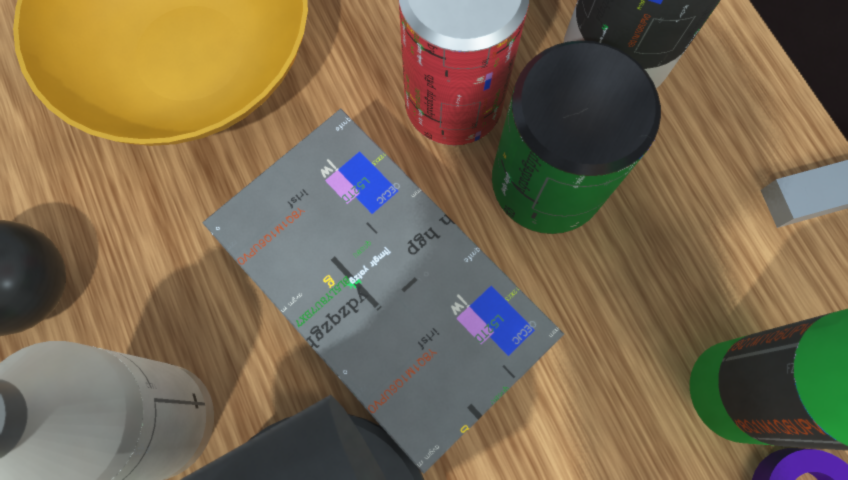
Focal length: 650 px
Input: Seen from the camera, which is farther off, the can located at [572, 134] or pixel [30, 63]? Return JSON.
Output: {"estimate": "pixel [30, 63]"}
Input: Work out how far the box located at [383, 287] is from the camera's viewpoint. Answer in millimetres. Return JSON.
Output: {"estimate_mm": 346}
Input: Where along the depth axis is pixel [0, 31], counting from the camera? Answer in millimetres. Return JSON.
Output: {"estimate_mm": 457}
Input: What's the depth to pixel [556, 101]? Answer in millimetres. Return JSON.
Output: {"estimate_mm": 321}
Input: Is it pixel [106, 281] or pixel [549, 91] that's closer to the camera? Return JSON.
Output: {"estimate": "pixel [549, 91]"}
Input: Give me the range from the camera to pixel [510, 20]. Answer in millimetres. Return JSON.
Output: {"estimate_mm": 319}
Input: Camera distance of pixel [690, 473]? Answer in millimetres. Return JSON.
Output: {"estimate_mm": 378}
